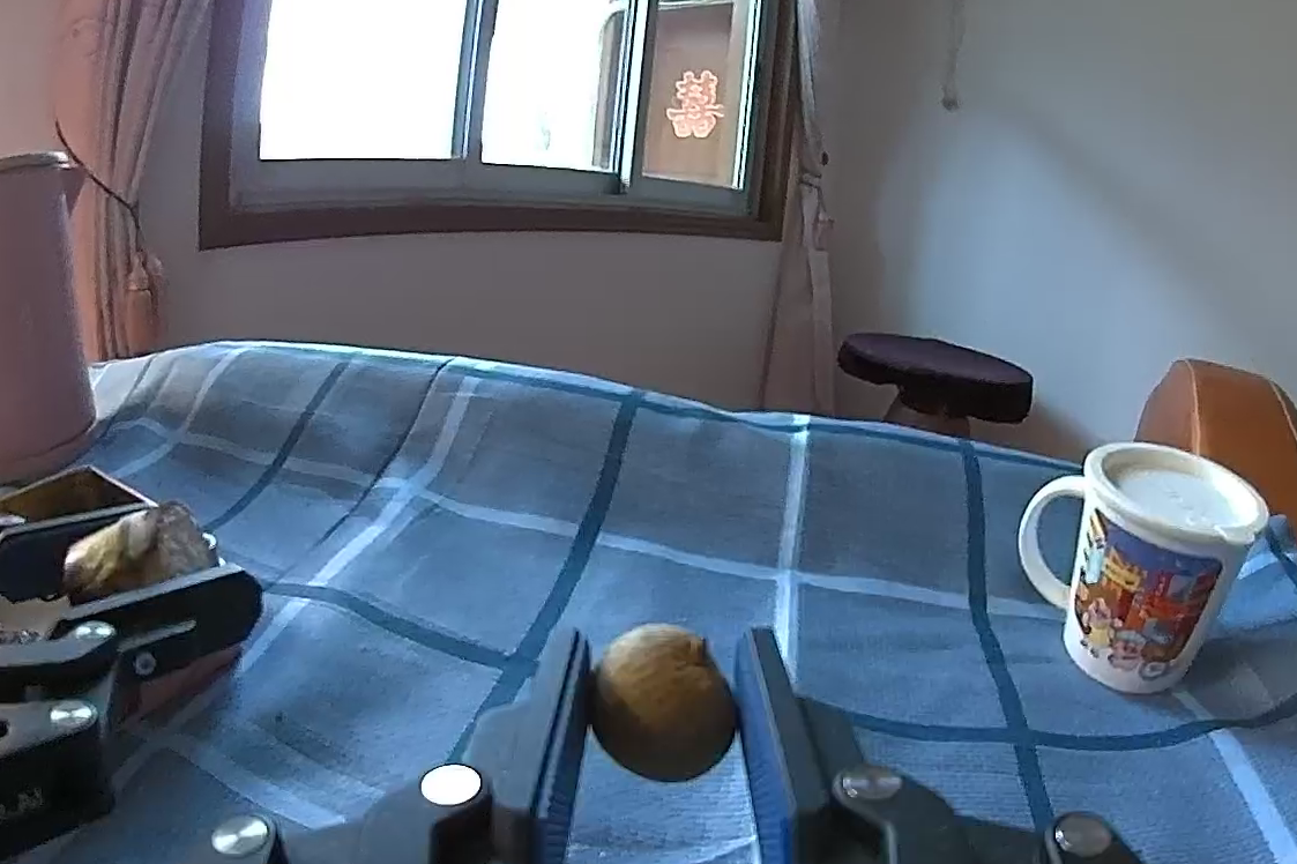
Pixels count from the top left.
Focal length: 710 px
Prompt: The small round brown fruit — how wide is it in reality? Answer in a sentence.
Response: Edge to edge, the small round brown fruit spans 2.3 cm.

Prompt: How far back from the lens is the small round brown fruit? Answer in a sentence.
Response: Relative to the camera, the small round brown fruit sits at a depth of 10.7 cm.

